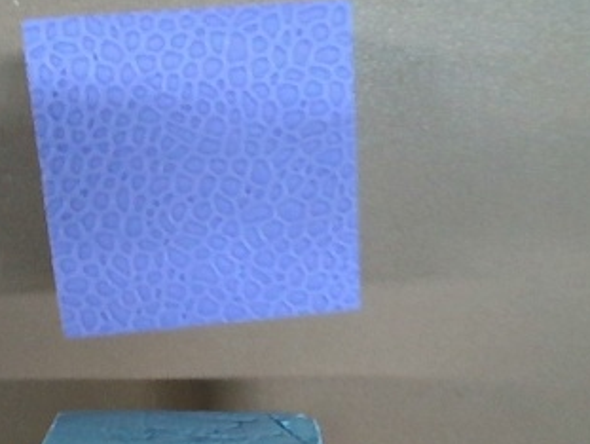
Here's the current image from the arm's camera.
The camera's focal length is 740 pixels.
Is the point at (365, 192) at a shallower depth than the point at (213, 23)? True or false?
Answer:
false
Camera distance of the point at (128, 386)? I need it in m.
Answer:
0.205
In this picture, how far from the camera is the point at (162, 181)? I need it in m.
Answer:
0.132
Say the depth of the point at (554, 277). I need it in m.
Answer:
0.222
